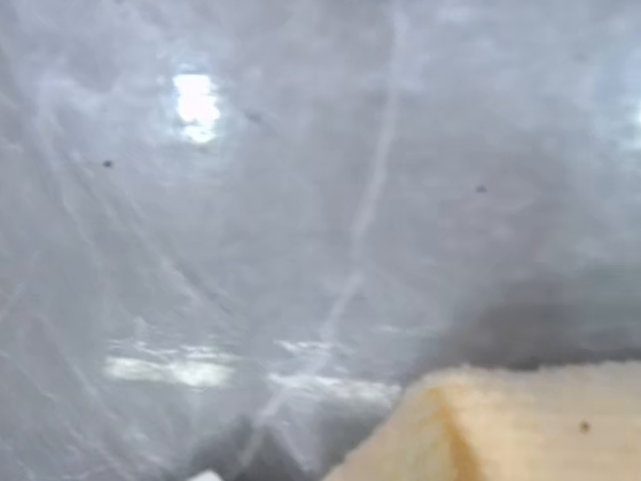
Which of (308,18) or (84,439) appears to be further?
(84,439)

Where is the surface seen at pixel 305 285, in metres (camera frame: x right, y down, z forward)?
(-0.002, 0.007, 0.111)

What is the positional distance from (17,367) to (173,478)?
3.7cm

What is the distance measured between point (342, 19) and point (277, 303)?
0.141 feet

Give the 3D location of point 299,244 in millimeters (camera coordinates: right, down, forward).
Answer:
(-3, 1, 111)

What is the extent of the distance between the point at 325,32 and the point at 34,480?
0.320 ft

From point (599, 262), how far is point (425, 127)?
0.106ft

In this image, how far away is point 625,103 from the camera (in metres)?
0.092

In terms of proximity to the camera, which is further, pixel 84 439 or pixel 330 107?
pixel 84 439

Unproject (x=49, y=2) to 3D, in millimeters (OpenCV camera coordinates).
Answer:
(-45, -37, 124)

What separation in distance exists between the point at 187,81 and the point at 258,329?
0.040 meters

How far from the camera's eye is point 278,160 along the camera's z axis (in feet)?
0.364

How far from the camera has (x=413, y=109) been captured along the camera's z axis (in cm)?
10.3

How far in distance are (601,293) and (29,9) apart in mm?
105

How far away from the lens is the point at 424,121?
0.102 metres

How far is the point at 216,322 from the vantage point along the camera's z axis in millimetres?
117

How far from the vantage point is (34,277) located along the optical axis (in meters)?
0.129

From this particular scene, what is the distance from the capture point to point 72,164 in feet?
0.408

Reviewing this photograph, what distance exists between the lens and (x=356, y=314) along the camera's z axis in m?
0.108

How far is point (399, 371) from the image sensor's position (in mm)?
106
